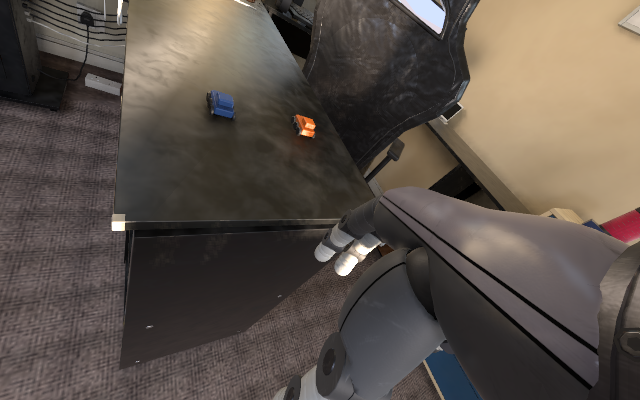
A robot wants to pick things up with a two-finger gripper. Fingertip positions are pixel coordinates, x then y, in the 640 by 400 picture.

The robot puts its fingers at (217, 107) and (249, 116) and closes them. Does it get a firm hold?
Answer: No

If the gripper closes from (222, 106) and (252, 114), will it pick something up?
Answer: No

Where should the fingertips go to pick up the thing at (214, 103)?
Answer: [[203, 104], [237, 113]]

